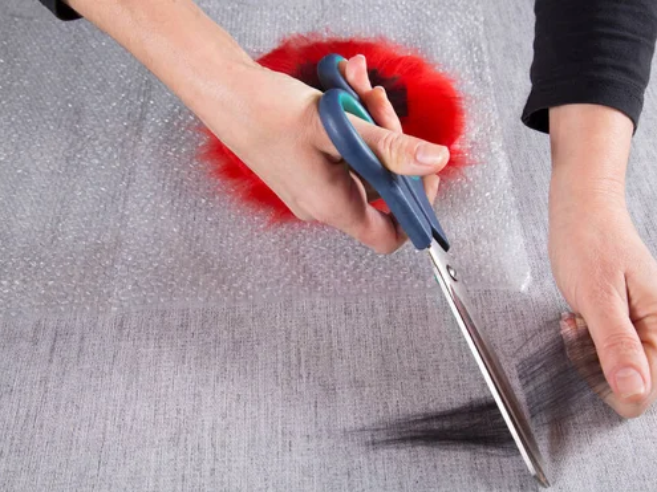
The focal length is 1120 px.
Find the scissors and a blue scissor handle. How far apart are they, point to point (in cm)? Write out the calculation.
Scissors: pixel (421, 236), depth ≈ 55.7 cm
Blue scissor handle: pixel (369, 163), depth ≈ 54.0 cm
Difference in the image plane ≈ 4.3 cm
Depth difference = 55.7 - 54.0 = 1.7 cm
Distance = √(difference in the image plane² + depth difference²) = √(4.3² + 1.7²) = 4.6 cm
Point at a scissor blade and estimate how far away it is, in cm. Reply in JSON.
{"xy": [487, 364], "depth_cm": 55.0}
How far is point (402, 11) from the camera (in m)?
0.81
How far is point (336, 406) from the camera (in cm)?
59.5
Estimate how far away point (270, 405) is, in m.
0.59
